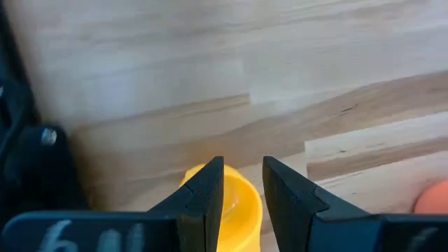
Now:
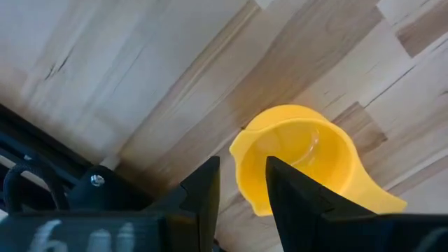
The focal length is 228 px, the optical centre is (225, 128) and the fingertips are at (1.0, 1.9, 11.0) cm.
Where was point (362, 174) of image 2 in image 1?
[257, 239]
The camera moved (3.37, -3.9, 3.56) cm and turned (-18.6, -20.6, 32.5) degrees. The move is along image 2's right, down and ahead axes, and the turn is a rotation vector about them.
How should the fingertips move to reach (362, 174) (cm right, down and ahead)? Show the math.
Match in image 1: (257, 239)
Lens distortion: small
Corrected for the turn = (257, 239) rotated by (18.6, 20.6, -32.5) degrees = (380, 111)
Shift in y = 111 - 174 = -63 px
Pixels from centre = 111 - 128 = -17 px
Depth = (focal length × move down - pixels from centre × move ahead) / shift = (228 × (-3.9) - (-17) × 3.56) / (-63) = (-889.2 - (-60.52)) / (-63) = -828.68 / (-63) = 13.2 cm
Right of the camera = (x - centre x) × depth / focal length = (362 - 225) × 13.2 / 228 = 7.9 cm
Down from the camera = (y - centre y) × depth / focal length = (174 - 128) × 13.2 / 228 = 2.7 cm
From the fingertips = (right, down, depth) - fingertips = (7.9, 2.7, 13.2) - (1.0, 1.9, 11.0) = (6.9, 0.8, 2.2) cm
Would closing now pinch that exact spot? no
